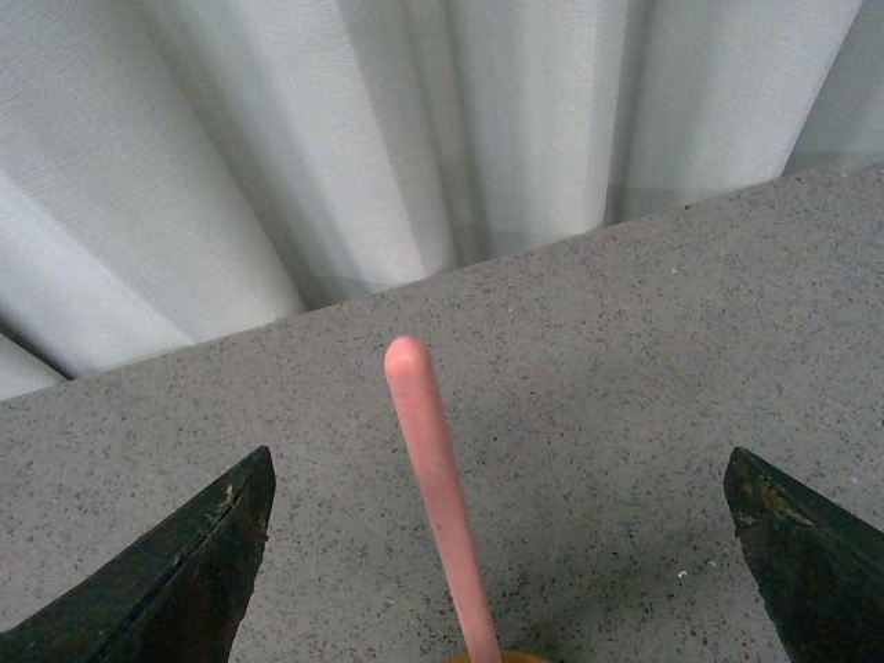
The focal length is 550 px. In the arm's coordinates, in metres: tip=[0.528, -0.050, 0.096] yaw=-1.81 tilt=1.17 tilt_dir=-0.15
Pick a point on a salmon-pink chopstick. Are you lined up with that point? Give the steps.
Salmon-pink chopstick: at (439, 499)
Spot straight below the gripper: (542, 628)
Gap right in the picture ≈ -0.009 m
Gap up in the picture ≈ -0.006 m, after correcting for the viewing angle (in raw pixels, the point is above the landing spot)
Picture right, in the arm's axes = (cos(yaw), sin(yaw)) = (cos(-1.81), sin(-1.81)) = (-0.237, -0.972)
Picture up, in the arm's axes = (-sin(yaw), cos(yaw)) = (0.972, -0.237)
Move = gap right × picture right + gap up × picture up = -0.009 × (-0.237, -0.972) + (-0.006) × (0.972, -0.237) = (-0.004, 0.010) m
New position = tip + move = (0.528, -0.050) + (-0.004, 0.010) = (0.524, -0.040) m
Distance to move = √((-0.004)² + 0.010²) = 0.011 m
Lined up (within 0.02 m)? 0.011 < 0.02, so yes
